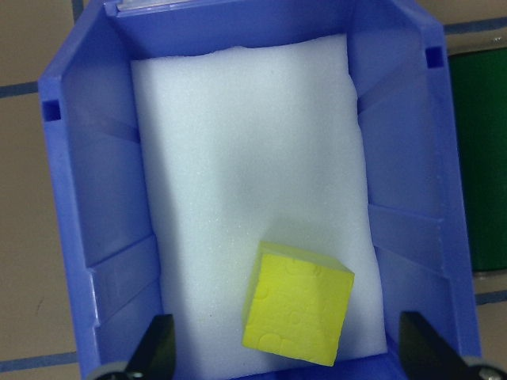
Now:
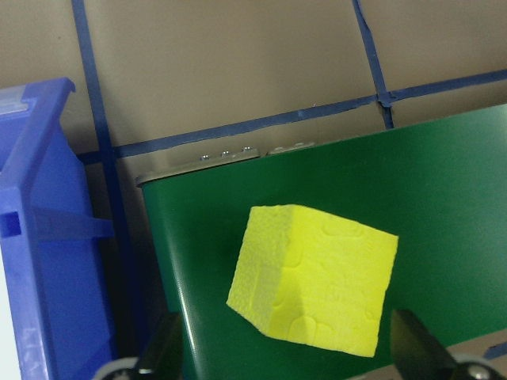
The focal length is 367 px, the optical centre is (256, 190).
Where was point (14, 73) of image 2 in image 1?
out of view
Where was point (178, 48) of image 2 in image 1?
out of view
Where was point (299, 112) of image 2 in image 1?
out of view
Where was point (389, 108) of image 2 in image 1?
out of view
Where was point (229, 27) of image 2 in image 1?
out of view
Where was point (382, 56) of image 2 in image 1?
out of view
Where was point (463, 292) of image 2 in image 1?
out of view
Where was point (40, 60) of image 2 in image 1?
out of view
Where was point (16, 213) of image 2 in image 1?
[439, 47]
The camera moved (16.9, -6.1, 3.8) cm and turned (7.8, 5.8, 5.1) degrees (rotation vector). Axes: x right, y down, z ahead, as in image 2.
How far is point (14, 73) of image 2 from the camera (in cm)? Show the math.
In image 1: out of view, so can't triangulate
Estimated depth ≈ 30.3 cm
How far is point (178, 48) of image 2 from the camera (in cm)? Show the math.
In image 1: out of view, so can't triangulate
Estimated depth ≈ 31.8 cm
